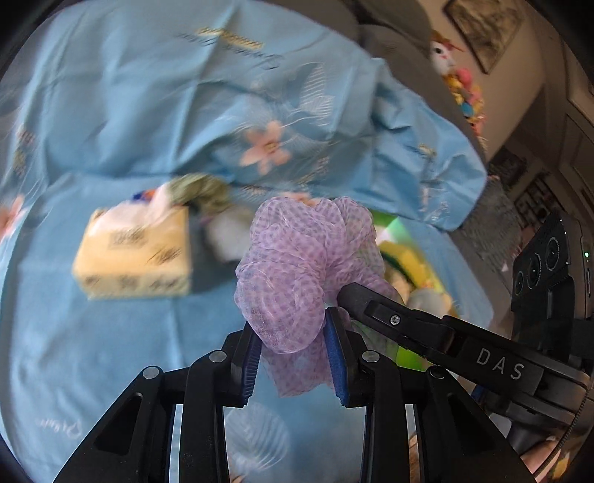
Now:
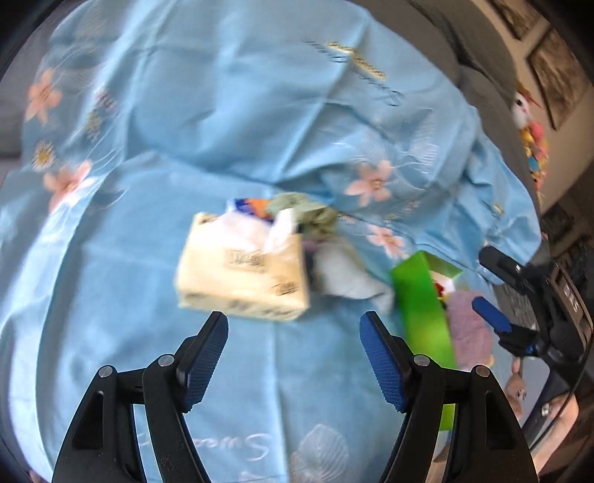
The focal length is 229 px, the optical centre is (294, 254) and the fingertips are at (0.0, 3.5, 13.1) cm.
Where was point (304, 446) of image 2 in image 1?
[228, 427]
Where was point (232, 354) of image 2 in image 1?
[135, 335]
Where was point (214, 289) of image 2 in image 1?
[102, 269]
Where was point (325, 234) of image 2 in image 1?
[221, 206]
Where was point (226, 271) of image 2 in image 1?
[111, 251]
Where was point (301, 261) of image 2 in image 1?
[185, 231]
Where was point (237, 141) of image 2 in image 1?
[130, 143]
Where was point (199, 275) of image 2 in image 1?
[90, 260]
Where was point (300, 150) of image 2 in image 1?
[186, 134]
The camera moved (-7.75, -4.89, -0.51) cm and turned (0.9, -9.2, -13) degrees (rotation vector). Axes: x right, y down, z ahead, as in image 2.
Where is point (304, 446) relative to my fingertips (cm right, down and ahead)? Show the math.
Match in image 1: (228, 427)
Lens distortion: too large to triangulate
Depth by eye ≈ 16.9 cm
Right of the camera ≈ 1.0 cm
Down from the camera ≈ 19.3 cm
Offset = (right, down, depth) - fingertips = (1.0, 19.3, 16.9) - (0.0, 3.5, 13.1) = (1.0, 15.8, 3.8) cm
Between the fingers? no
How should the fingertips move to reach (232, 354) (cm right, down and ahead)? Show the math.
Match in image 1: (135, 335)
Lens distortion: too large to triangulate
Depth by eye ≈ 20.1 cm
Right of the camera ≈ -6.0 cm
Down from the camera ≈ 9.7 cm
Offset = (right, down, depth) - fingertips = (-6.0, 9.7, 20.1) - (0.0, 3.5, 13.1) = (-6.0, 6.2, 7.0) cm
Between the fingers? no
